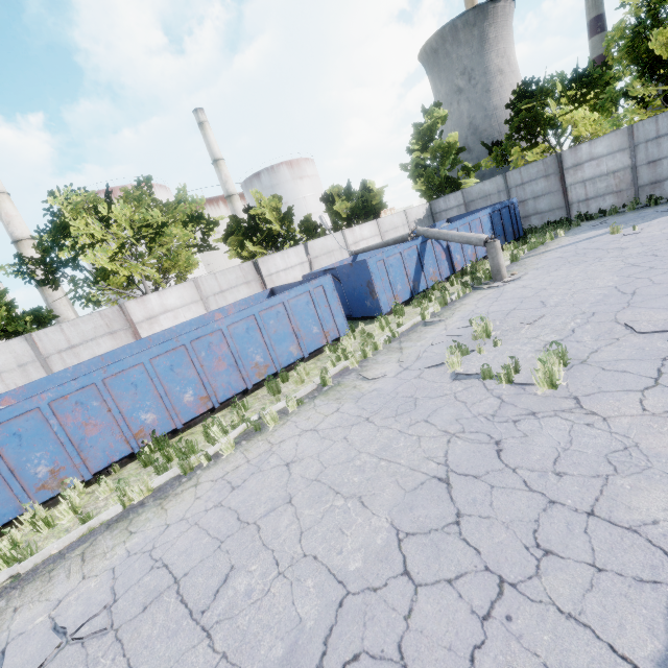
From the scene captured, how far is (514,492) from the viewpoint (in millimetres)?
3660

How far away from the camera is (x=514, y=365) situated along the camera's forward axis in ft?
20.0

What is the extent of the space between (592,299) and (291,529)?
8189 mm

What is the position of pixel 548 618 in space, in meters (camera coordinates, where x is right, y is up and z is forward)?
(1.63, -2.16, 2.53)

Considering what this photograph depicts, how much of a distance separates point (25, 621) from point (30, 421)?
3724 mm

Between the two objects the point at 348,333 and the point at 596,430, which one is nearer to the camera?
the point at 596,430

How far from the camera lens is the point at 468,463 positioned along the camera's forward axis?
168 inches

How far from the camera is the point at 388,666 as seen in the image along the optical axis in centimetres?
258

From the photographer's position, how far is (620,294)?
7516 mm

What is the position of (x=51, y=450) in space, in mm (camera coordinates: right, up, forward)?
(-5779, -2382, 6836)

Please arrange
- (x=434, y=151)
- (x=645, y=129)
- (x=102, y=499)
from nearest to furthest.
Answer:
(x=102, y=499), (x=645, y=129), (x=434, y=151)

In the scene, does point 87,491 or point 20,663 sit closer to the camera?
point 20,663

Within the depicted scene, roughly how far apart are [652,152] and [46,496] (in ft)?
82.6

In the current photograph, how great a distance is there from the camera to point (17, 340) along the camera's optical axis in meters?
11.5

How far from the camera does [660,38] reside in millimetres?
13836

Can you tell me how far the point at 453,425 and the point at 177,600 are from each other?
416cm

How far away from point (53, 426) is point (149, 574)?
14.3ft

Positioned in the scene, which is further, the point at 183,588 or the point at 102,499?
the point at 102,499

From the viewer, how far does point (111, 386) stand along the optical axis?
7430 mm

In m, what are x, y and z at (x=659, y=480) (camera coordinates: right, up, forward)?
(3.16, -1.42, 3.24)

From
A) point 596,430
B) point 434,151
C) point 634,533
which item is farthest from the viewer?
point 434,151

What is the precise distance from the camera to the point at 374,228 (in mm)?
21531

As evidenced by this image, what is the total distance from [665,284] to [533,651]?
8259mm
